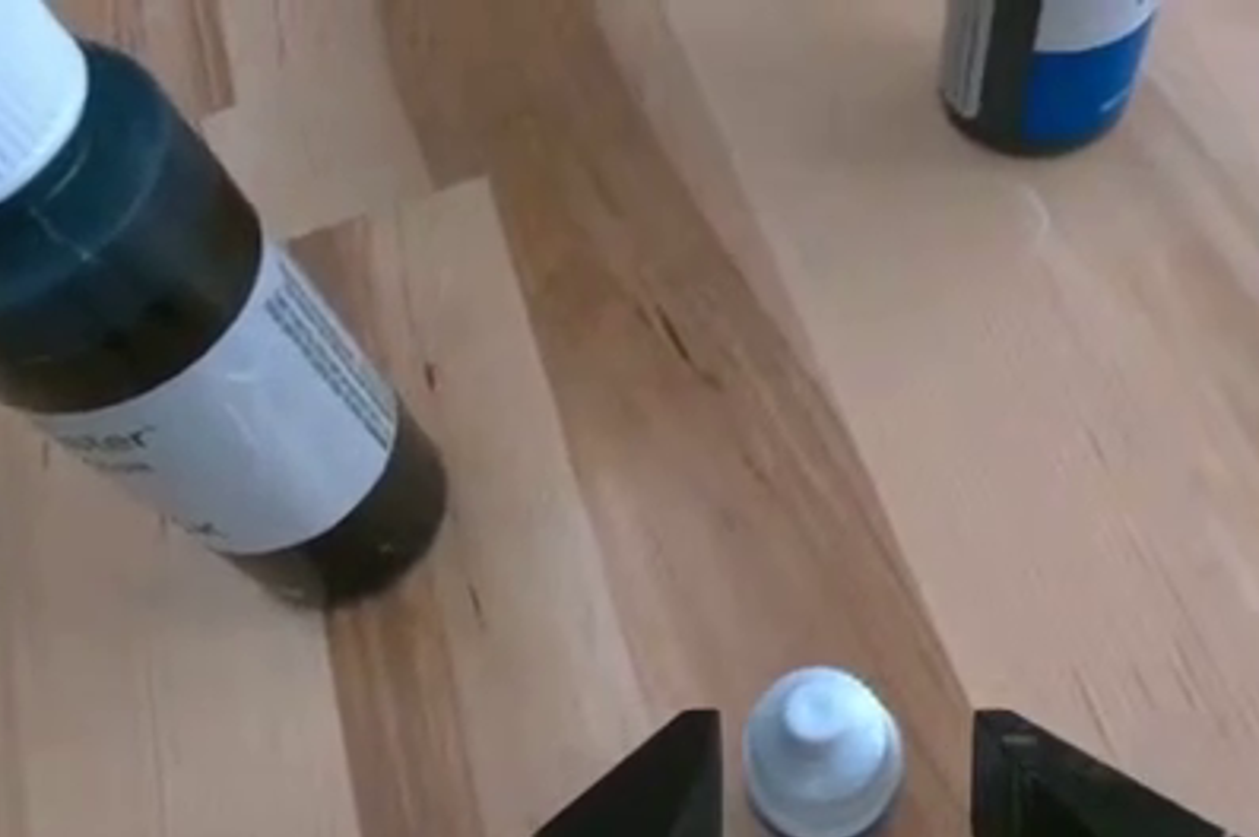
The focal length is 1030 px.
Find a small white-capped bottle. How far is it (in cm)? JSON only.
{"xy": [822, 743], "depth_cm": 10.5}
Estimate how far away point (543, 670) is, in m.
0.154
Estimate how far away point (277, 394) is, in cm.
12.1
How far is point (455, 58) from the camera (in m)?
0.207
